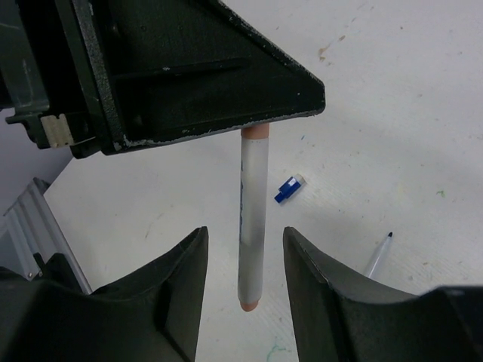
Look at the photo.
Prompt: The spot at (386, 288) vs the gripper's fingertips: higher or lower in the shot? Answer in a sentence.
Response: In the shot, the spot at (386, 288) appears lower than the gripper's fingertips.

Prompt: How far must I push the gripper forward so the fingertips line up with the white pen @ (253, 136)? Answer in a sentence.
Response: Counting only the direction the gripper points, the white pen @ (253, 136) is ahead of the jaw tips by 0.6 in.

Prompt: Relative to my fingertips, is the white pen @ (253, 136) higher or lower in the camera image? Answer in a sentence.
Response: The white pen @ (253, 136) is higher in the camera image.

